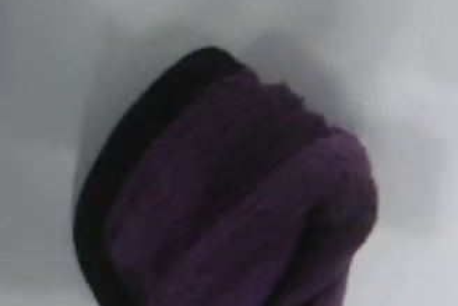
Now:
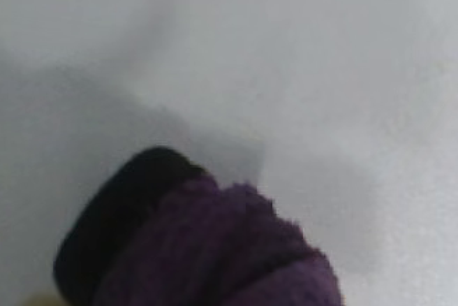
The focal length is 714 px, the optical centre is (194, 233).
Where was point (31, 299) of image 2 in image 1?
out of view
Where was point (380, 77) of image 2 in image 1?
out of view
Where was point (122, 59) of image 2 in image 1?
out of view
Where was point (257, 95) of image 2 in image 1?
out of view
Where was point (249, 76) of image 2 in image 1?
out of view
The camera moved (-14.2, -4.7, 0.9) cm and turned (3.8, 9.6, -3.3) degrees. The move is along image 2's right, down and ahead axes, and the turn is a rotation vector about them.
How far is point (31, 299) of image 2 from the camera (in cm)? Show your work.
Same point in image 1: out of view, so can't triangulate
Depth by eye: about 15.3 cm
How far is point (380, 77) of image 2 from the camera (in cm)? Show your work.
Same point in image 1: out of view, so can't triangulate
Depth by eye: about 14.5 cm
